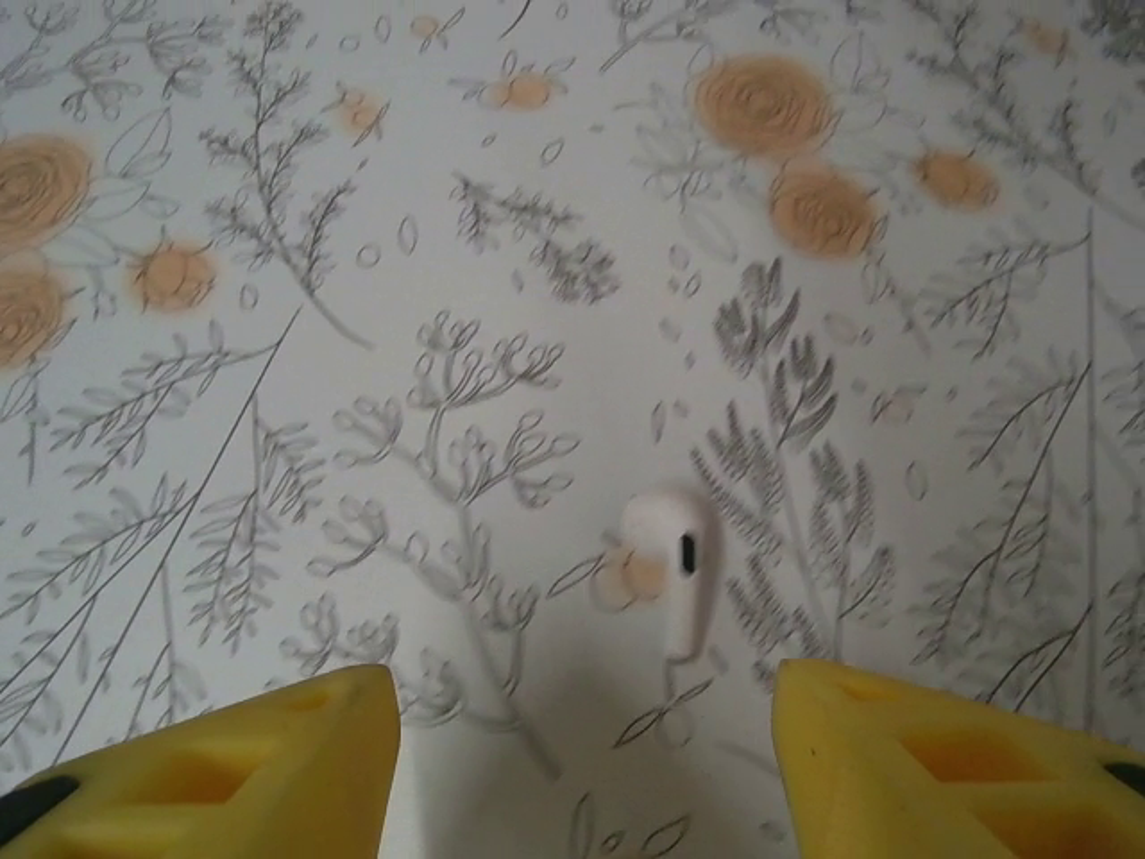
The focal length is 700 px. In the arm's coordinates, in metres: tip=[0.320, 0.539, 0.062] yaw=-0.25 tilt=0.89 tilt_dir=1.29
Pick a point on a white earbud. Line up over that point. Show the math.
White earbud: at (666, 519)
Spot straight below the gripper: (579, 716)
Offset right in the image ≈ 0.018 m
Offset up in the image ≈ 0.038 m
Image right, in the arm's axes = (cos(yaw), sin(yaw)) = (cos(-0.25), sin(-0.25)) = (0.969, -0.247)
Image up, in the arm's axes = (-sin(yaw), cos(yaw)) = (0.247, 0.969)
Move = offset right * image right + offset up * image up = 0.018 * (0.969, -0.247) + 0.038 * (0.247, 0.969) = (0.027, 0.032) m
Goal = tip + move = (0.320, 0.539) + (0.027, 0.032) = (0.347, 0.571) m
Length of the move = sqrt(0.027^2 + 0.032^2) = 0.042 m
Lined up already (within 0.02 m)? 0.042 >= 0.02, so no
